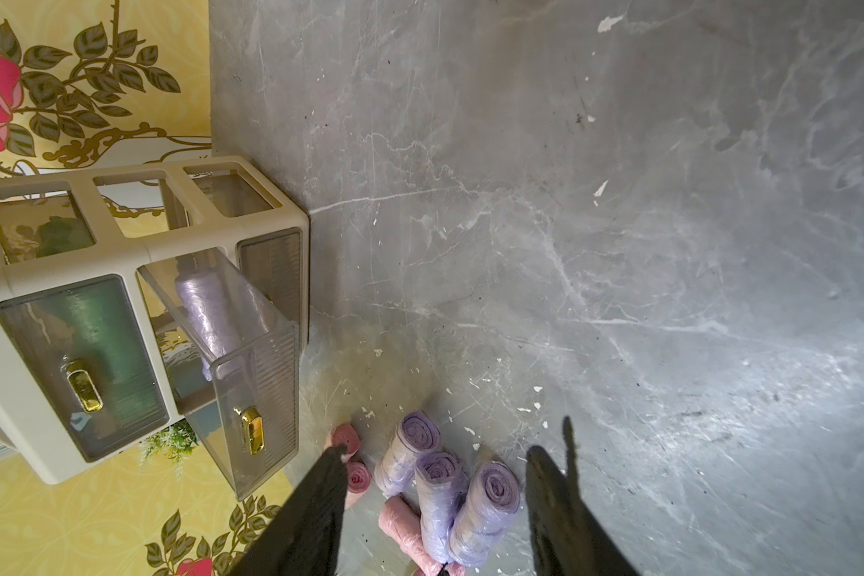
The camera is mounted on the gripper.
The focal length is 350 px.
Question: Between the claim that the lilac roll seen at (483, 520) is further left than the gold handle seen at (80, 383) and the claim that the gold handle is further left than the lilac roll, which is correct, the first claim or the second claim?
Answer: The second claim.

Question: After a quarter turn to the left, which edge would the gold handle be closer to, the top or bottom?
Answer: Bottom.

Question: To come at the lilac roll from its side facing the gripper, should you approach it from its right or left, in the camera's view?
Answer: Left.

